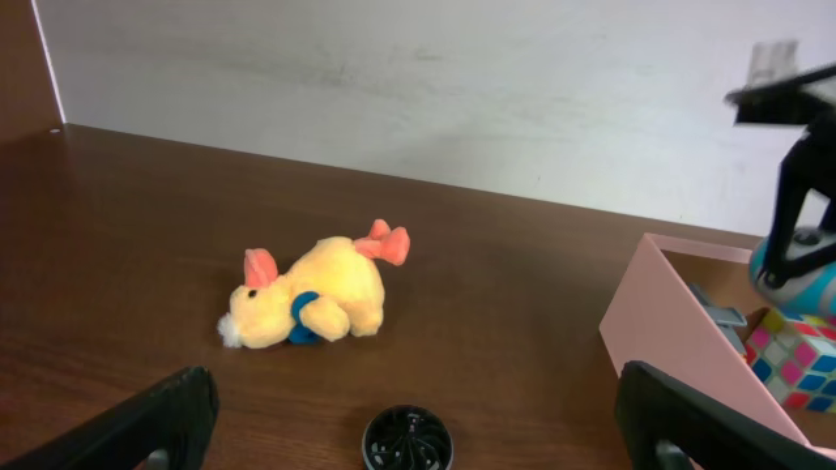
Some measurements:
Query: From the camera's perspective on the wrist, up or down to point at the black disc?
A: up B: down
Result: B
Query: How far is the yellow plush toy from the end of the gripper fingers?
A: 21.3 cm B: 9.5 cm C: 14.2 cm
Result: A
Query: To get my fingers lined up with the multicoloured puzzle cube, which way and how far do I move sideways?
A: right 28.9 cm B: left 28.9 cm
Result: A
Query: How far should you strafe to line up with the black disc?
Result: Left 0.6 cm
Query: How deep is the black disc relative to the fingertips, in the gripper's pointing direction?
A: 5.9 cm B: 19.1 cm C: 8.7 cm D: 12.9 cm
Result: C
Query: Distance from the jaw tips to the multicoloured puzzle cube along the approach axis?
A: 4.7 cm B: 9.3 cm C: 18.7 cm
Result: C
